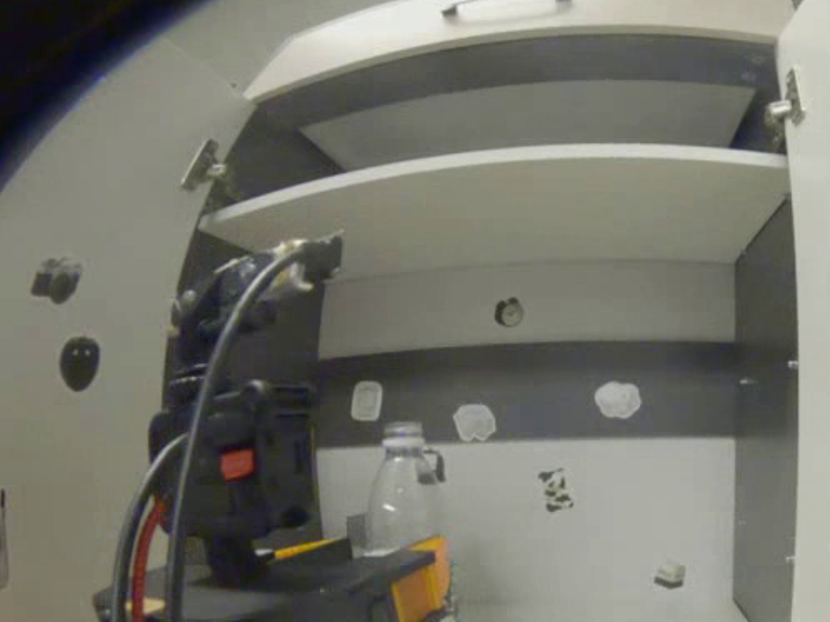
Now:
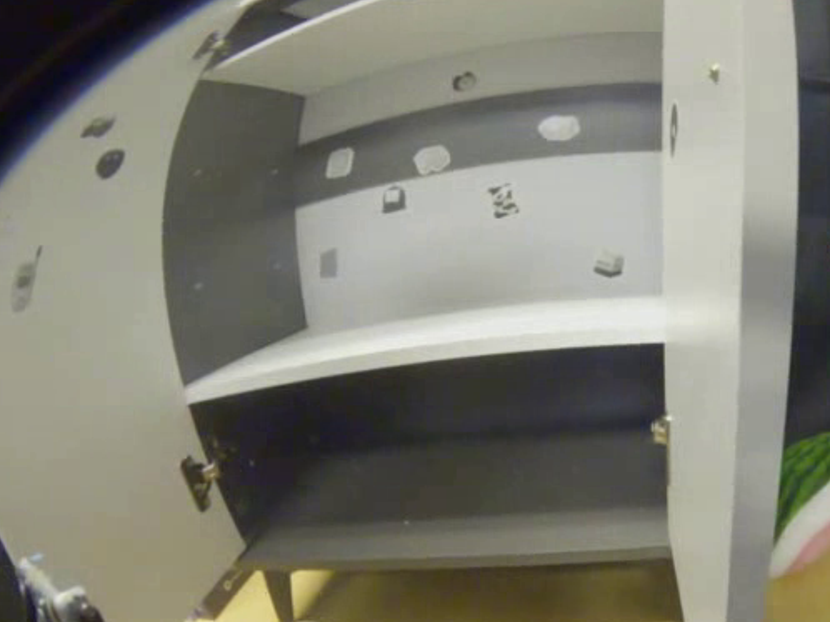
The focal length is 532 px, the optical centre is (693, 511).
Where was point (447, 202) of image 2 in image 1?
[492, 482]
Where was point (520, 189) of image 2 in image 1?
[575, 477]
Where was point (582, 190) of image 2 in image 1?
[644, 485]
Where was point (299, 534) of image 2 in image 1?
out of view
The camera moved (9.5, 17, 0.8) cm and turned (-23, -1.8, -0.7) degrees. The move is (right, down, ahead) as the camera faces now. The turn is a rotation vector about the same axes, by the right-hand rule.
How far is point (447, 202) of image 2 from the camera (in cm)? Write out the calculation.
Match in image 1: (492, 482)
Lens distortion: too large to triangulate
Estimated depth: about 47.7 cm
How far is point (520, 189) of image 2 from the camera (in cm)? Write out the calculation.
Match in image 1: (575, 477)
Lens distortion: too large to triangulate
Estimated depth: about 48.8 cm
